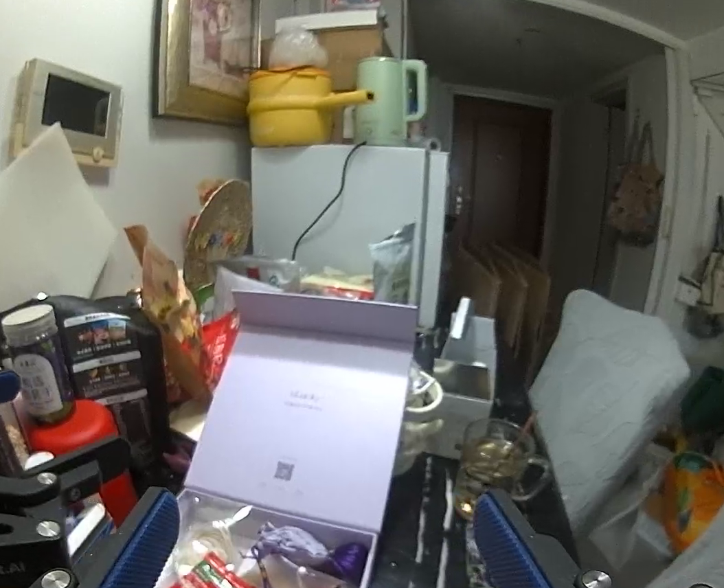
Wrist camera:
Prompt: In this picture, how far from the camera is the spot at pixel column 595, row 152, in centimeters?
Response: I'd estimate 279.8 centimeters.

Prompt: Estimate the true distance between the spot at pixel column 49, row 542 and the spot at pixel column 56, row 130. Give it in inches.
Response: Roughly 24.1 inches.

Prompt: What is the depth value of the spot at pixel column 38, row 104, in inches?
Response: Somewhere near 16.8 inches.

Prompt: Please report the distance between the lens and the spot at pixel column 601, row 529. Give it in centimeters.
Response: Estimated at 122.9 centimeters.

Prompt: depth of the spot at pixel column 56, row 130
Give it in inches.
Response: Approximately 18.3 inches.

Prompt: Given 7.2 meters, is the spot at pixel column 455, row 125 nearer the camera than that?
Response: Yes.

